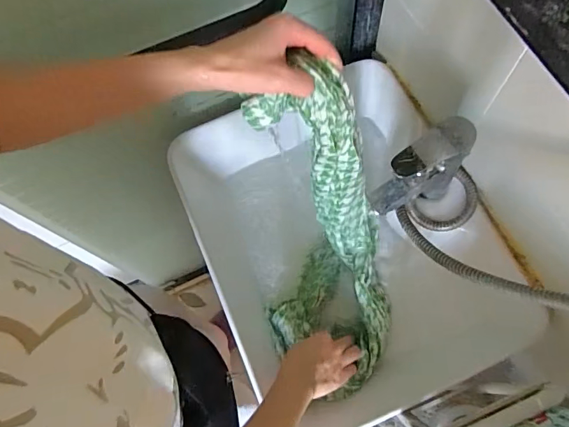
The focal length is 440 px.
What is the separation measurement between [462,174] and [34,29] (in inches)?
19.67

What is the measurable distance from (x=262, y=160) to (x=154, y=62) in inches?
13.44

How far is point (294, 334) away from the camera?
0.581m

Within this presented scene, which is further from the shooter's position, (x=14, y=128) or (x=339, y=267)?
(x=339, y=267)

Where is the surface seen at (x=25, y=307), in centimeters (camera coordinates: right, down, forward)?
(-16.4, 5.9, 28.2)

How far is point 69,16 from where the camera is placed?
1.375ft

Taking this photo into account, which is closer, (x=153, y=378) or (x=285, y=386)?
(x=153, y=378)

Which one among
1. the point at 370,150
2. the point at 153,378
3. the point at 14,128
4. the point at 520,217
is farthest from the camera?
the point at 370,150

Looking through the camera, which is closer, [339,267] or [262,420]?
[262,420]

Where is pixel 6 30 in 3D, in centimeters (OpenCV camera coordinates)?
(-24.5, -16.2, 39.3)

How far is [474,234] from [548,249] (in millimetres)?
85

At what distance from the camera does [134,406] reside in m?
0.364

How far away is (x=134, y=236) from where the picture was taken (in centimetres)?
82.2

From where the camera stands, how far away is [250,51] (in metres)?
0.347

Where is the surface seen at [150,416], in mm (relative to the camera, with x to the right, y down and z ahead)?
(-114, 172, 376)

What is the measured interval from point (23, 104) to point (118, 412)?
9.78 inches

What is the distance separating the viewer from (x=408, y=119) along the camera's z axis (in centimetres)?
63.7

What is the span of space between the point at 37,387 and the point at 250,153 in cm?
43.6

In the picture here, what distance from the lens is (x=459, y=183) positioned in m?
0.560

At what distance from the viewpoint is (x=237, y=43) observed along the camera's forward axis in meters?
0.353

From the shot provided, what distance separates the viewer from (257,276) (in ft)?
2.085

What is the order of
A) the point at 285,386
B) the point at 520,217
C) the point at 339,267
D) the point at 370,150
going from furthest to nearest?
the point at 370,150
the point at 339,267
the point at 520,217
the point at 285,386

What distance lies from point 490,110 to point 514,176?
0.262ft
